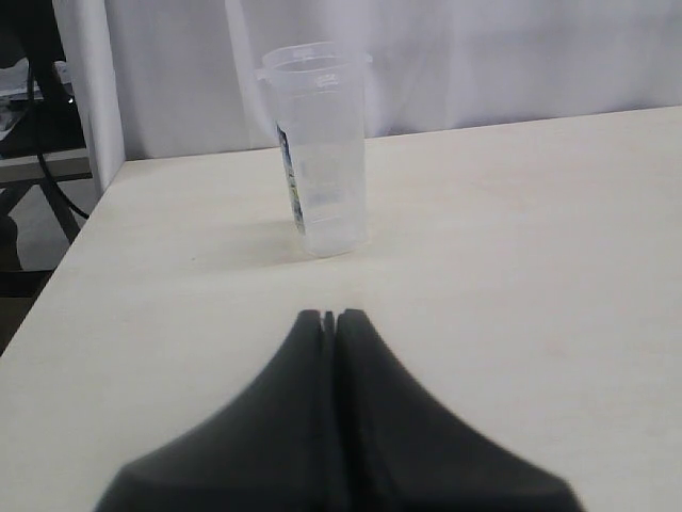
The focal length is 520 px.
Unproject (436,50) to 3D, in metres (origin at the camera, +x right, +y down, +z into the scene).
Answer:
(0.118, -0.219, 0.636)

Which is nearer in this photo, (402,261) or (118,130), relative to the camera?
(402,261)

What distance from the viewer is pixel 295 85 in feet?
1.244

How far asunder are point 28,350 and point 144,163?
12.60 inches

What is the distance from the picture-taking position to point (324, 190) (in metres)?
0.435

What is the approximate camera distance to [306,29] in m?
0.600

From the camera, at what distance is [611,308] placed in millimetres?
384

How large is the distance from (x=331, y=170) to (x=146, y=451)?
0.781 feet

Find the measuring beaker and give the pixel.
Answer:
(318, 149)

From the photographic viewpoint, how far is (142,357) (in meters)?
0.378

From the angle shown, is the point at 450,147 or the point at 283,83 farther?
the point at 450,147

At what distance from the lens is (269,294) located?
0.426 meters

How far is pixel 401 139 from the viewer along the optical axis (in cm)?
67.4

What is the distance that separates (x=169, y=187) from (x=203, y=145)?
0.088m

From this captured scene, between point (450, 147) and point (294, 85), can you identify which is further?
point (450, 147)

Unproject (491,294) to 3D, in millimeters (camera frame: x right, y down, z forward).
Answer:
(118, 49, 406)

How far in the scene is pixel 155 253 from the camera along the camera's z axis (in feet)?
1.612

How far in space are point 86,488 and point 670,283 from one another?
1.378ft
